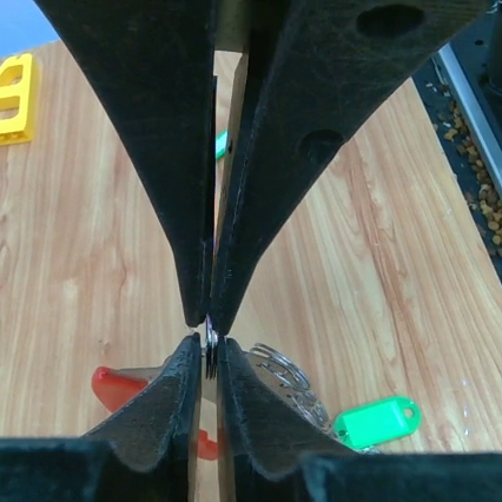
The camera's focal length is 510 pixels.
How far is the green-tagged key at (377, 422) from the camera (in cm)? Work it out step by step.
Real size ≈ 2.1 cm
Edge pixels: (371, 403), (384, 441)
Size in the image = √((384 − 371)² + (441 − 403)²) = 40 px
Depth = focal length × real size ÷ size in the image = 510 × 2.1 ÷ 40 = 26.8 cm
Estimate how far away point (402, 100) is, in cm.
40.3
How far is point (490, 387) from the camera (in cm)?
28.3
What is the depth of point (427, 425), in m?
0.282
